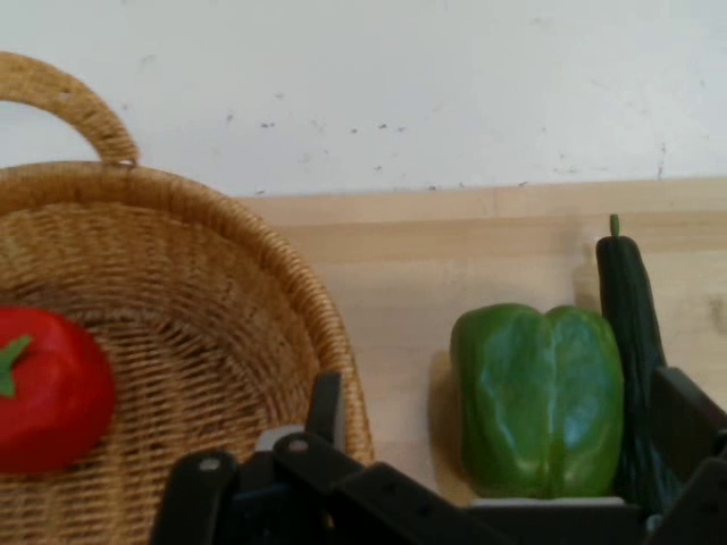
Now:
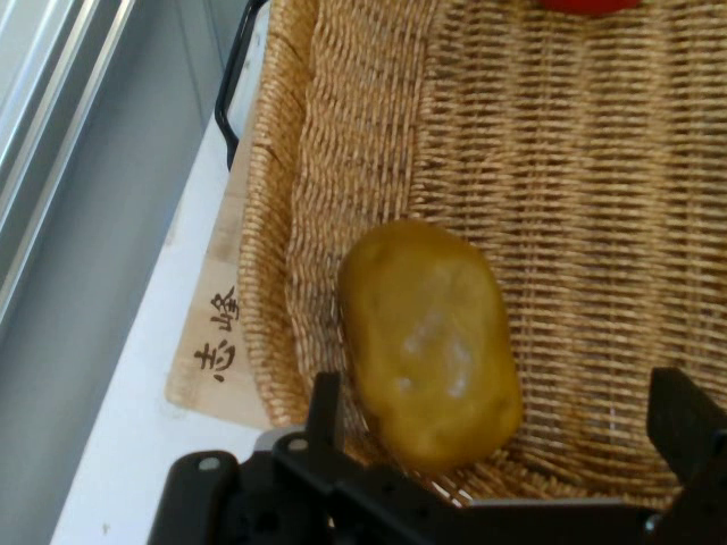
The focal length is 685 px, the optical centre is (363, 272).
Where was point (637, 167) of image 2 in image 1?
out of view
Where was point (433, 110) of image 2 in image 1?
out of view
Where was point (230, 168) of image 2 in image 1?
out of view
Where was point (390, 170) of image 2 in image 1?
out of view
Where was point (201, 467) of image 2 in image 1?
on the gripper
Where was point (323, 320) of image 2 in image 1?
out of view
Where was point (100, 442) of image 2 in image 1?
out of view
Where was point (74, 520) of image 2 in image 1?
out of view
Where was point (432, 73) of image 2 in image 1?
out of view
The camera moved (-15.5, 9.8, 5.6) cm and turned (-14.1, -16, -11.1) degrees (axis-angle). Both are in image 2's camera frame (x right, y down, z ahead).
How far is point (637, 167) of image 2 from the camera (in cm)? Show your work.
In image 1: out of view, so can't triangulate
Depth ~ 28.0 cm
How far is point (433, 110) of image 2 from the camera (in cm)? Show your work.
In image 1: out of view, so can't triangulate
Depth ~ 30.7 cm
